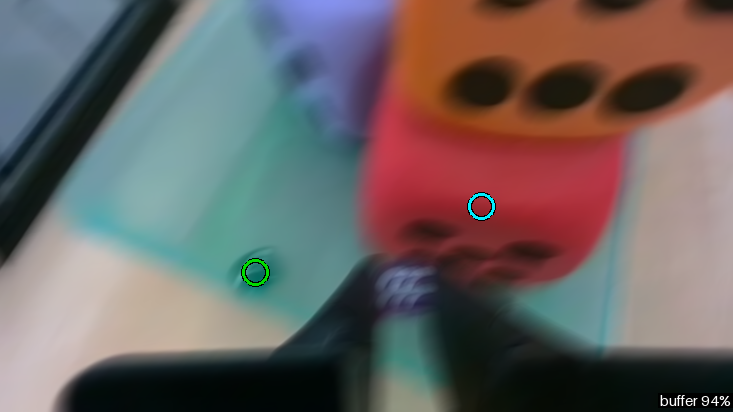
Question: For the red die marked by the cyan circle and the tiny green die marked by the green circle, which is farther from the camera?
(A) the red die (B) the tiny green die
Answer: (B)

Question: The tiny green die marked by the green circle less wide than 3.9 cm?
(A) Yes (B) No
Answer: (A)

